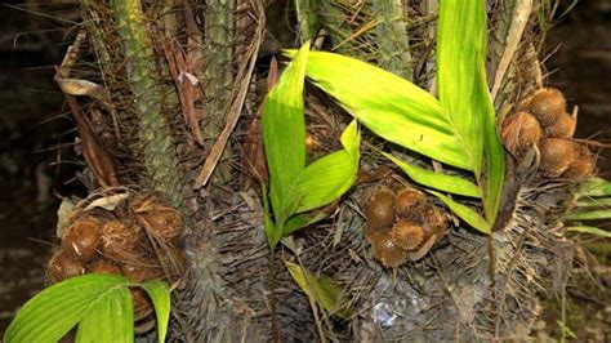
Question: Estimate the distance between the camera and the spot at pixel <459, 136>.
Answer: 195 cm from the camera.

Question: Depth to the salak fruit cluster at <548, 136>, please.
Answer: It's about 204 cm away.

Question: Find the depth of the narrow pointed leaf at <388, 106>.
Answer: Looks like 191 cm.

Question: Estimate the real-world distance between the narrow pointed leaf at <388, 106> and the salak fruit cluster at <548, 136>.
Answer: I'd say 26 cm.

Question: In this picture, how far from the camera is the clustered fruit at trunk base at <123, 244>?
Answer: Somewhere near 207 cm.

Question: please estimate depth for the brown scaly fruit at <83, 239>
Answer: About 206 cm.

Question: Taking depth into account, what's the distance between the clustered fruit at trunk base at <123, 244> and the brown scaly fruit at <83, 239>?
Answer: Straight line: 5 cm.

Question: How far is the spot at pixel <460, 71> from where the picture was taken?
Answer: The camera is 192 cm from the spot at pixel <460, 71>.

